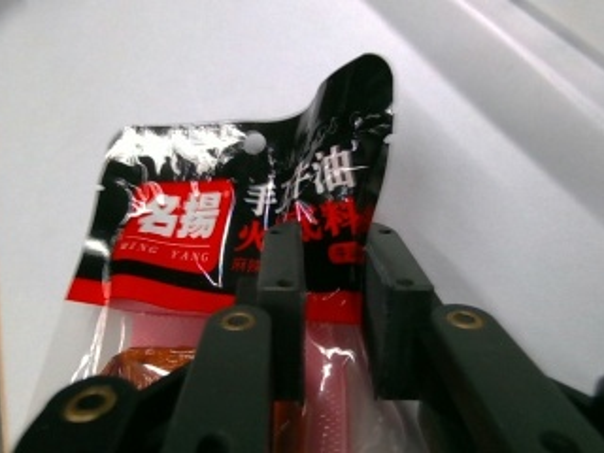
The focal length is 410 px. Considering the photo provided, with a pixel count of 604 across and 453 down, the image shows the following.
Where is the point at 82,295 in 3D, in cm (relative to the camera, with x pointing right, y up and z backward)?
(-7.3, -2.3, -13.4)

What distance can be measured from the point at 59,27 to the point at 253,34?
13.3 cm

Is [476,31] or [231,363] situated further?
[476,31]

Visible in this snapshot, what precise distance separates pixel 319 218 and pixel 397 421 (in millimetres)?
48

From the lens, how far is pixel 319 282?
9.8cm

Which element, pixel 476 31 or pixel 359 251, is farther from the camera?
pixel 476 31

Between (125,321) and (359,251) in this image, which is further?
(125,321)

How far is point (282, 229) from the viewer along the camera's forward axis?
0.10m

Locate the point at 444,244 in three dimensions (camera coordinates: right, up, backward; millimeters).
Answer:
(41, -5, -119)

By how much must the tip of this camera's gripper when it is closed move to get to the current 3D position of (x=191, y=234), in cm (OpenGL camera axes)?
(-3.9, 0.6, -0.9)

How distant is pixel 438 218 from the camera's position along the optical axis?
12.2 centimetres

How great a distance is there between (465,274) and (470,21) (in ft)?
0.30

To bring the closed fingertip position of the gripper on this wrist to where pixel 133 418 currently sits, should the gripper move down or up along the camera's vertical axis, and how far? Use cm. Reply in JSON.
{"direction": "down", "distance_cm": 1.6}

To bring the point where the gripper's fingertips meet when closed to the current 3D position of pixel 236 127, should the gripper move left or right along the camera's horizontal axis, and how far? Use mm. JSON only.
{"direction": "left", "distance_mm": 29}

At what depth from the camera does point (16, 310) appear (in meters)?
0.16

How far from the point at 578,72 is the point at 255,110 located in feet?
0.35

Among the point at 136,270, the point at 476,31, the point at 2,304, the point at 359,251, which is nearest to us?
the point at 359,251

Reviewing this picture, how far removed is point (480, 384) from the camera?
54 mm

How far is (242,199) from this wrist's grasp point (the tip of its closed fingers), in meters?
0.03

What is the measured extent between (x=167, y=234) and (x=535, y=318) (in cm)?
10.4

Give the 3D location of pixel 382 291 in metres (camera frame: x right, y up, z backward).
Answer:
(0.015, -0.012, -0.077)

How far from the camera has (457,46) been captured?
0.469 feet

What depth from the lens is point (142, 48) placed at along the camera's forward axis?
199 mm

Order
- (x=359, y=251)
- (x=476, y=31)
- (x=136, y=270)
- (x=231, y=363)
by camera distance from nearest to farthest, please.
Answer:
(x=231, y=363) < (x=359, y=251) < (x=136, y=270) < (x=476, y=31)

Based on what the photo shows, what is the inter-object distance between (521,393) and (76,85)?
0.748 ft

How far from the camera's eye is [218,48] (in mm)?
182

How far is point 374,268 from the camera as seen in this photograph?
84 mm
